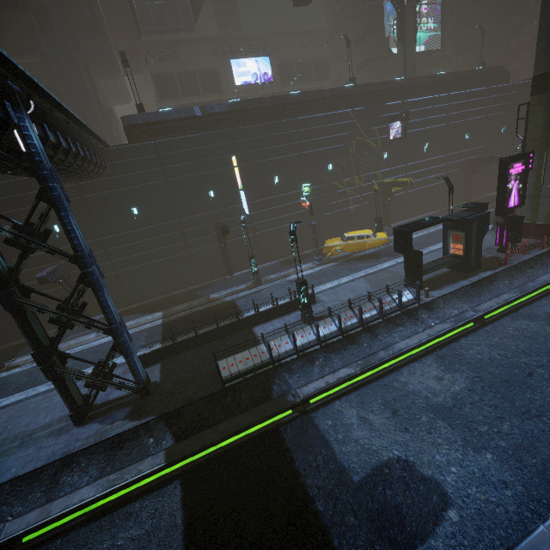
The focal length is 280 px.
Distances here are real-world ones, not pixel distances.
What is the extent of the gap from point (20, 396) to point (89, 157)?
43.4ft

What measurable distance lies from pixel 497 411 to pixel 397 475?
4369 mm

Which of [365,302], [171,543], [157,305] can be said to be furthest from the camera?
[157,305]

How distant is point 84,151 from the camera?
47.9ft

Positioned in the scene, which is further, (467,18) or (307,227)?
(467,18)

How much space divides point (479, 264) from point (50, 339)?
22.3m

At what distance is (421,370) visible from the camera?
11.8 m

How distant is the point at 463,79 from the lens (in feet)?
98.4

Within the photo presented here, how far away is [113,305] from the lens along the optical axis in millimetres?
11094

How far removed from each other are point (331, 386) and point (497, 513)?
5.53 m

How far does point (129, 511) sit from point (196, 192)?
20328 mm

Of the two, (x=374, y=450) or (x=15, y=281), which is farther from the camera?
(x=15, y=281)

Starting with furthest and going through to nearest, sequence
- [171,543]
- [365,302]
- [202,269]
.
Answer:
[202,269] → [365,302] → [171,543]

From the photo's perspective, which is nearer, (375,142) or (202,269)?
(202,269)

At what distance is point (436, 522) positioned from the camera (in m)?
7.04

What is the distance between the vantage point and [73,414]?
1105 centimetres

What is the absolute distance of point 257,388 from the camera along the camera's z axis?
1192 cm

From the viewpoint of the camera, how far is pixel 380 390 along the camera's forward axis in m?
11.3

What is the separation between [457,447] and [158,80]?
4176 centimetres

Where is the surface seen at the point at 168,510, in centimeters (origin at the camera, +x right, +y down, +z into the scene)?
(-333, 737, 862)

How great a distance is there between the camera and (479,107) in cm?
3097

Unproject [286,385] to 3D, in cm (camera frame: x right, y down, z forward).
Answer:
(51, 485, 1208)

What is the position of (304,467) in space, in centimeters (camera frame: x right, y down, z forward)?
(97, 630, 898)
